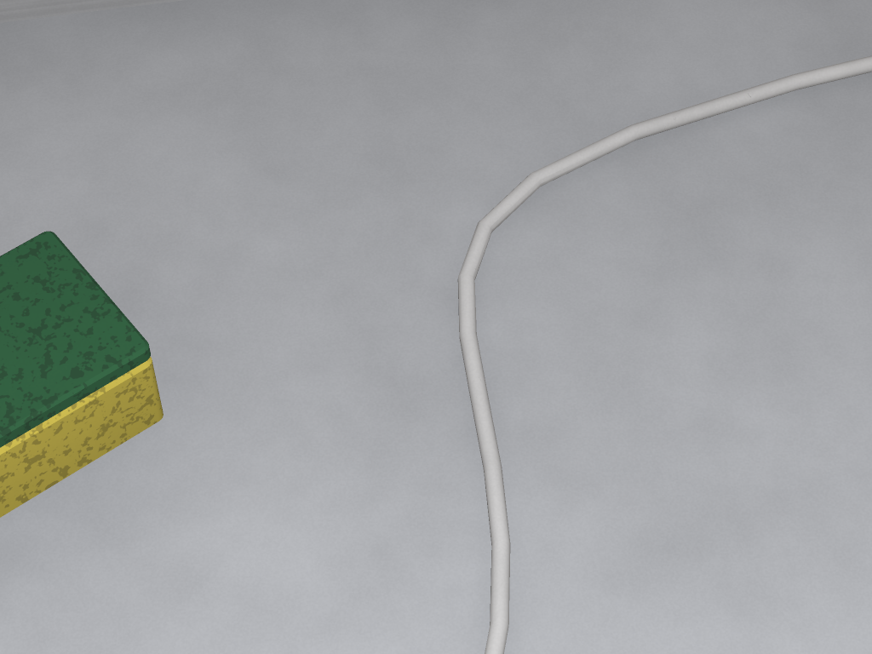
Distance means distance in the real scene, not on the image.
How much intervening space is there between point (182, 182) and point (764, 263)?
7.35 inches

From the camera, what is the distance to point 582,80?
703 millimetres

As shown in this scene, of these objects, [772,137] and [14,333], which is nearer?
[14,333]

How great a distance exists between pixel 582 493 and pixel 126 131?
201mm

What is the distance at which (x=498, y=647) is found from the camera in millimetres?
571

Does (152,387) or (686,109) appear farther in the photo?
(686,109)

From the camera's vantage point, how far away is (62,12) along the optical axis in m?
0.724

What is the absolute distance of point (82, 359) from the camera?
59.1 cm

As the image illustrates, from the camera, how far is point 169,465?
2.015 ft

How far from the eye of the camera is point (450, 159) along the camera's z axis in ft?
2.242

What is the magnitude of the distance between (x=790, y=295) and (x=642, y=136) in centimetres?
7.6

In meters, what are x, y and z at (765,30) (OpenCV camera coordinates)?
(0.111, -0.101, 0.716)

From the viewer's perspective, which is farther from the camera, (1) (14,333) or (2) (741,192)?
(2) (741,192)

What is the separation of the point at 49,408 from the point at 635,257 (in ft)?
0.622

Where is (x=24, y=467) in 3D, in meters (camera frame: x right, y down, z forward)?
(-0.116, 0.040, 0.594)

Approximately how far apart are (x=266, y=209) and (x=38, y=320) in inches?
3.91

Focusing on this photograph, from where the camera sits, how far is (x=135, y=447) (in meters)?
0.618

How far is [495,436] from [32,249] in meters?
0.145

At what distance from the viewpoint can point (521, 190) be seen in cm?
66.8

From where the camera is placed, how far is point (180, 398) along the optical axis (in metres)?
0.629

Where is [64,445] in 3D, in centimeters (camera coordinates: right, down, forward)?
(-10.5, 3.4, 59.9)
